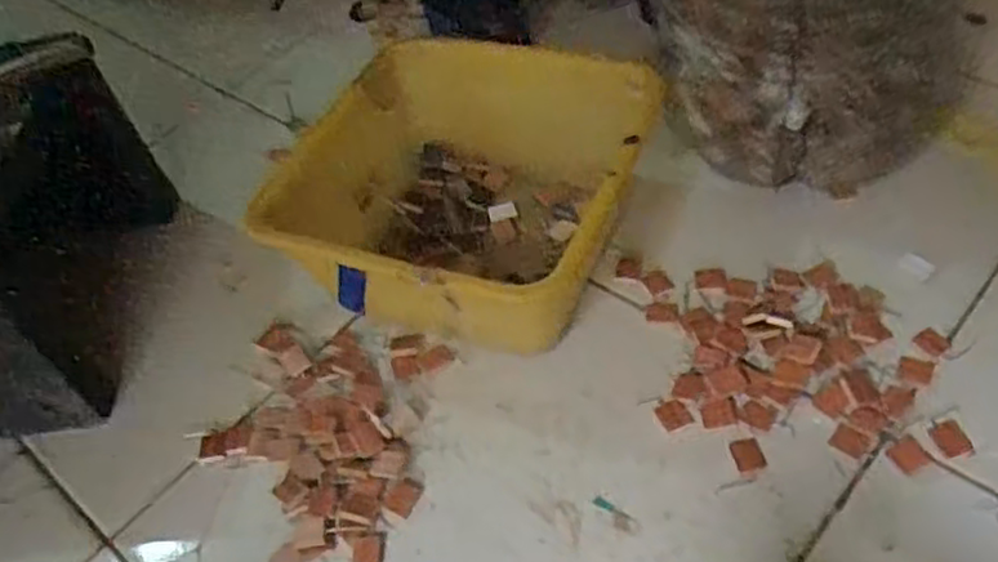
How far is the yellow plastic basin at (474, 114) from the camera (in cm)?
72.1
